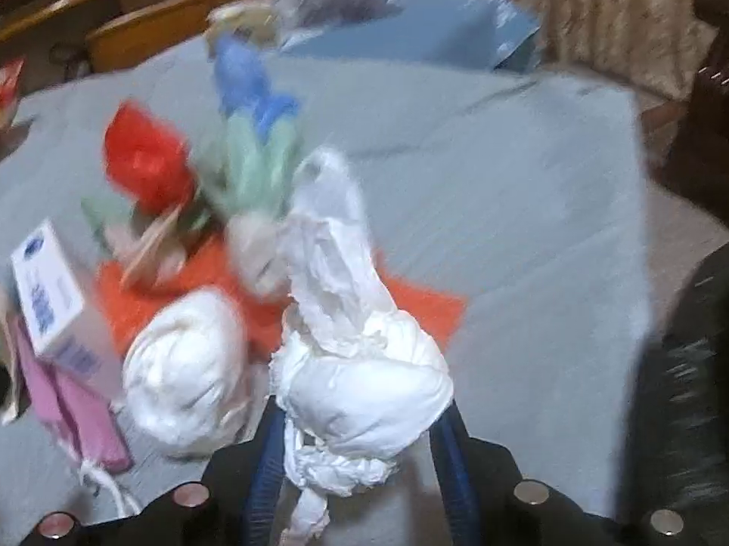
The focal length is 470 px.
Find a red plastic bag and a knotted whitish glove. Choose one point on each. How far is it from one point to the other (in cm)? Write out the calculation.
Red plastic bag: at (142, 149), depth ≈ 20.4 cm
Knotted whitish glove: at (361, 380), depth ≈ 10.3 cm
Offset across the image ≈ 13.9 cm
Depth offset = 20.4 − 10.3 = 10.1 cm
Straight-line distance = √(offset across the image² + depth offset²) = √(13.9² + 10.1²) = 17.2 cm
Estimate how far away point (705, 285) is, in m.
0.169
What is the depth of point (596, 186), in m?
0.256
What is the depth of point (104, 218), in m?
0.277
